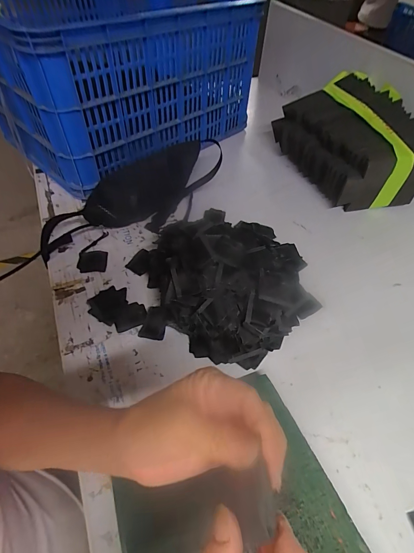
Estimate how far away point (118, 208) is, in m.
0.577
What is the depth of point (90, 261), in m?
0.570
